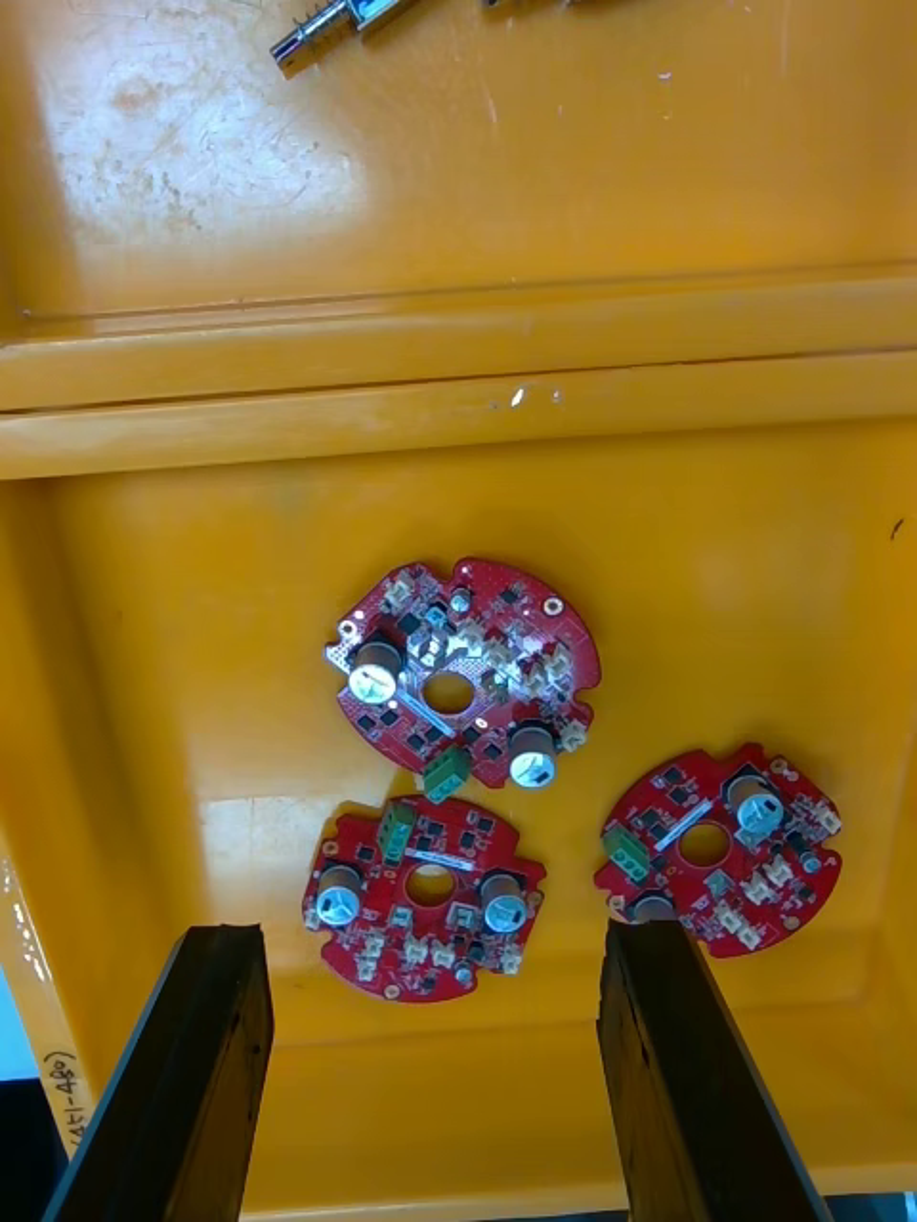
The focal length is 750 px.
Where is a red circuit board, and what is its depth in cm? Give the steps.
Location: (759, 892)
Endpoints: (620, 802), (832, 890)
Size in pixels = √((832 − 620)² + (890 − 802)²) = 230 px
True size ≈ 9.1 cm
Distance = focal length × true size ÷ size in pixels = 750 × 9.1 ÷ 230 = 29.7 cm
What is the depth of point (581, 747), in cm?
28.1
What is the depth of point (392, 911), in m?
0.29
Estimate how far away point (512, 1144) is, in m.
0.29
